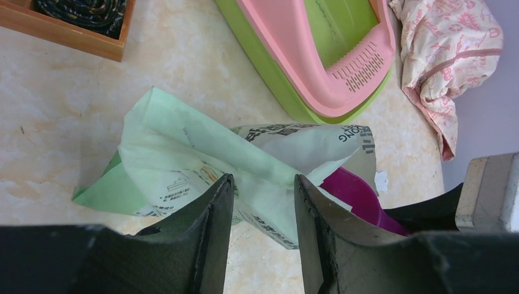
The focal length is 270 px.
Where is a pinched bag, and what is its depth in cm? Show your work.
Position in the image: (451, 29)
Opposite edges: (402, 82), (495, 69)
Span in the image = √((495 - 402)² + (82 - 69)²) = 94 px
Physical span ≈ 22.4 cm
Depth = focal length × physical span / span in the image = 270 × 22.4 / 94 = 64.3 cm
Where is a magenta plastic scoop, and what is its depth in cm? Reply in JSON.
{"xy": [343, 184], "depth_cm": 22.2}
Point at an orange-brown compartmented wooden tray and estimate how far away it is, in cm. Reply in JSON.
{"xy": [22, 19], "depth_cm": 26.8}
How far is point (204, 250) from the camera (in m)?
0.076
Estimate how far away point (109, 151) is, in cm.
32.5
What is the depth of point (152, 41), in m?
0.365
